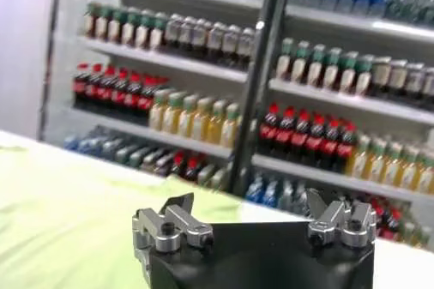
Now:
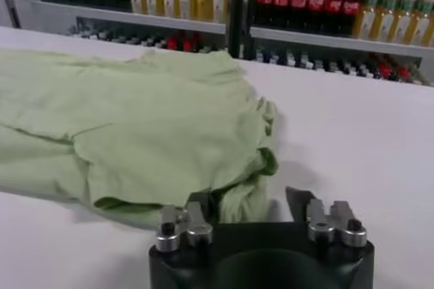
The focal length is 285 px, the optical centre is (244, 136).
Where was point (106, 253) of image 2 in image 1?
out of view
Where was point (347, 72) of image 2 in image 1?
hidden
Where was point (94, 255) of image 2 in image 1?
out of view
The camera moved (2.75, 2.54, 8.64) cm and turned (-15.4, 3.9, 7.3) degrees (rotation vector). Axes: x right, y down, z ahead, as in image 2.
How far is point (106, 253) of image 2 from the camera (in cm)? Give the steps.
In image 1: out of view, so can't triangulate
Depth: about 19.1 cm
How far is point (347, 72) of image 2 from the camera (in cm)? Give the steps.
In image 1: hidden, so can't triangulate
Depth: about 130.7 cm
